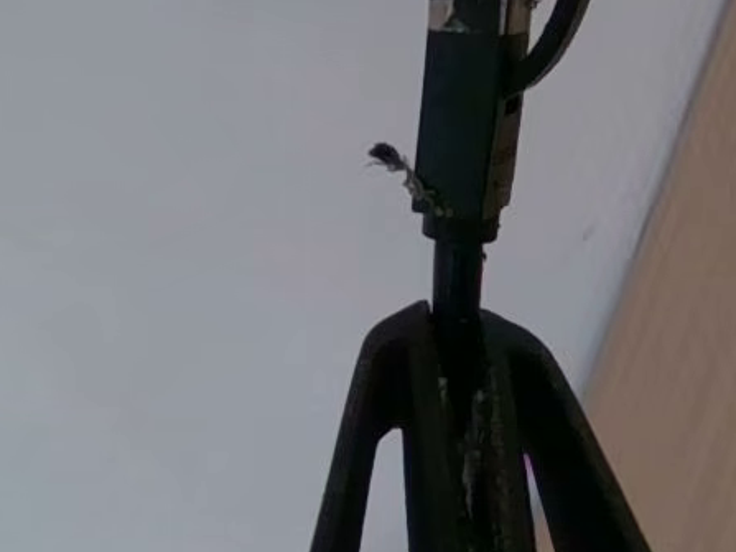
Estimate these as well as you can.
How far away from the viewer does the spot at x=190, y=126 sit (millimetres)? 426 millimetres
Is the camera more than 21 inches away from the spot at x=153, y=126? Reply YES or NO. NO
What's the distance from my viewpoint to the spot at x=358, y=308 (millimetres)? 462 millimetres
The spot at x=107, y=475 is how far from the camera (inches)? 16.0 inches
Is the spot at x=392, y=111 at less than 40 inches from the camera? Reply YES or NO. YES
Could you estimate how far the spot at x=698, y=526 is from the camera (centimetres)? 43.6 centimetres
